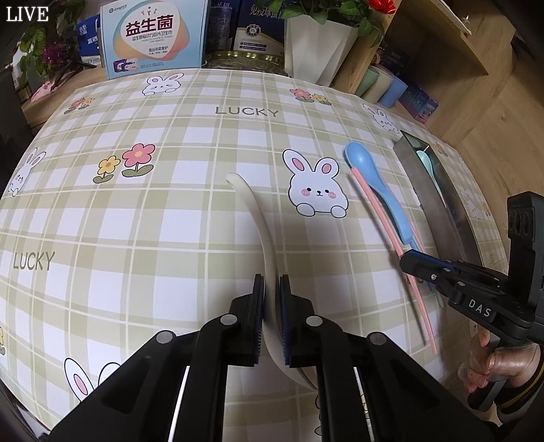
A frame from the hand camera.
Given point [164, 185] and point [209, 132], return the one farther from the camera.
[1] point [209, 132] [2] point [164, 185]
1
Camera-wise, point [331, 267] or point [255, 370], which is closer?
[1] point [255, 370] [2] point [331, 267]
1
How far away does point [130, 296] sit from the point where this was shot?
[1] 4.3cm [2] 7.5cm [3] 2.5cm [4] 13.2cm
4
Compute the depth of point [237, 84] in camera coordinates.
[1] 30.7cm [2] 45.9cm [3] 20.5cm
1
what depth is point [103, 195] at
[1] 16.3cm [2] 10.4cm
1
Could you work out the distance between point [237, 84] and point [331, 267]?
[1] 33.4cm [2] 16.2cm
1
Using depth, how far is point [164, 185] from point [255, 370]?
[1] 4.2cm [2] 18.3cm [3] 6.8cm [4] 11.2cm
2
